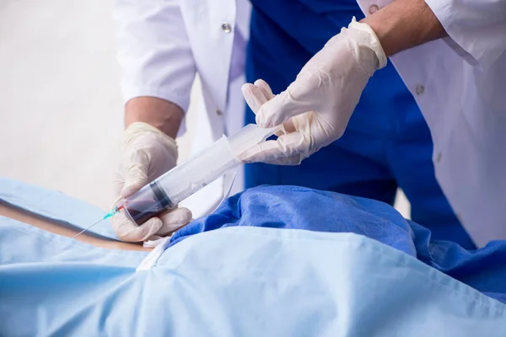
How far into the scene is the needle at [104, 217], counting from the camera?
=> 93.9 centimeters
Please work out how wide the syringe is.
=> 3.4 centimeters
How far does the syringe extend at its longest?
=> 24.7 centimeters
